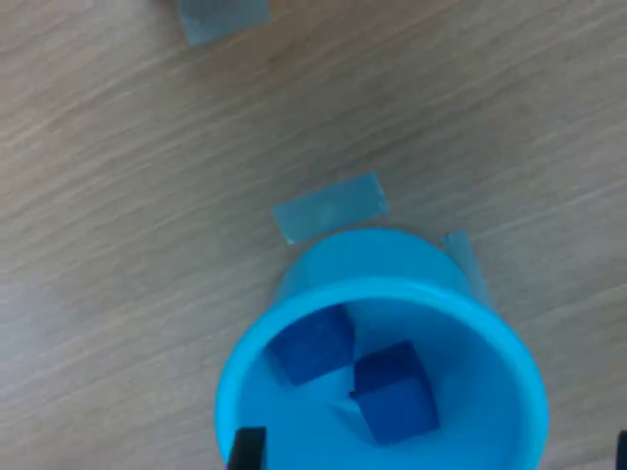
### Depth estimate for point (614, 315), please. Report lengths in centimeters. Reply in plain English.
The depth is 24.4 centimeters.

### Compute the depth of point (327, 324) in camera coordinates. Report lengths in centimeters. Reply in plain English.
It's 22.7 centimeters away.

### Quick one: depth of point (122, 209) in centimeters? Reply in plain English.
That's 24.3 centimeters.

### What's the z-distance of point (503, 409) from the camera in centimeters? Reply in plain English.
19.5 centimeters or so.

### How far into the scene is point (224, 191), counting from the camera in centimeters? Reply in plain English.
I'd estimate 23.8 centimeters.

### At what distance from the camera does point (256, 158) appear in centimeters? Reply in plain English.
About 23.2 centimeters from the camera.

### Estimate the distance from the camera to point (105, 27). Report lengths in centimeters. Reply in plain English.
It's about 22.0 centimeters away.

